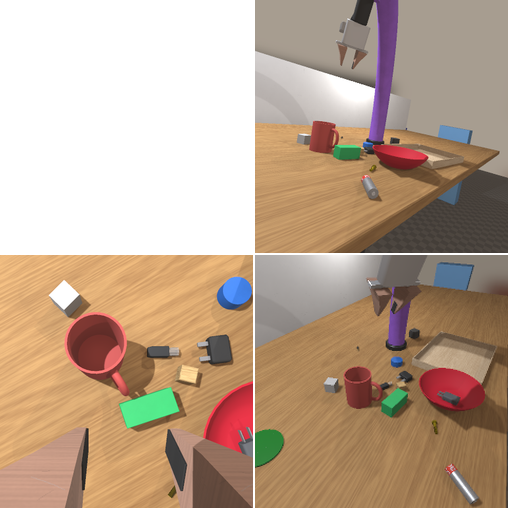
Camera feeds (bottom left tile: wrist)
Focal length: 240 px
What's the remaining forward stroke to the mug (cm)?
The mug lies ahead of the gripper tips, along the gripper axis, by 28.6 centimetres.
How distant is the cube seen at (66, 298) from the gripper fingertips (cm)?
The gap from the gripper tips to the cube seen at (66, 298) is around 29.9 centimetres.
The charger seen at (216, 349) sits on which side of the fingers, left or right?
Relative to my fingers, the charger seen at (216, 349) is on my right.
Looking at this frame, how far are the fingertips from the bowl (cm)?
Distance from the fingertips to the bowl: 32.9 centimetres.
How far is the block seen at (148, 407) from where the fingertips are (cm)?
The block seen at (148, 407) sits 24.0 centimetres from the gripper's fingertips.
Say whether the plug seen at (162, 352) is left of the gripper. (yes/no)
no
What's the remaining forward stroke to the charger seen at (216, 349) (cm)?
In the gripper's forward direction, the gap from the tips to the charger seen at (216, 349) measures 26.2 centimetres.
